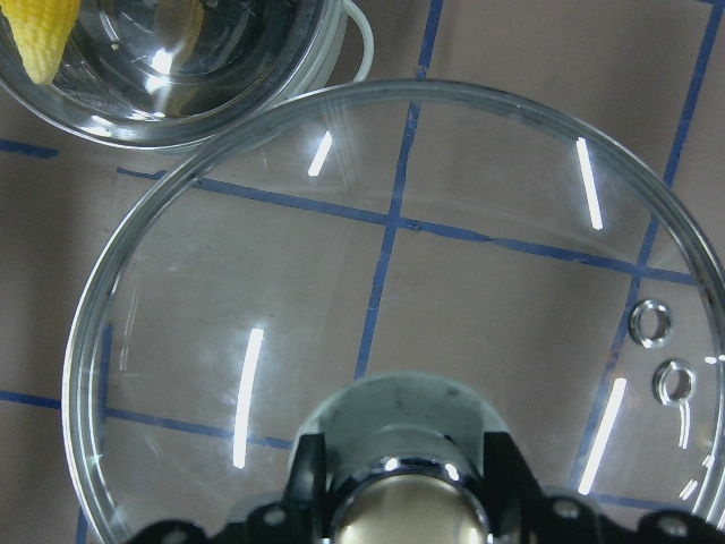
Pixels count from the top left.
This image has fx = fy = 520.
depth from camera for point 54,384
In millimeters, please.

Around 504 millimeters

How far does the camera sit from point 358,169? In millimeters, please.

Around 446 millimeters

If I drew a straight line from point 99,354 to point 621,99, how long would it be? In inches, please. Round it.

Around 18 inches

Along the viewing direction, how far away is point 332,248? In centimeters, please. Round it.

Around 46 centimeters

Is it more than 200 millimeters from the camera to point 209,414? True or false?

True

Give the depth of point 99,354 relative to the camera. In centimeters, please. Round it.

Around 19 centimeters

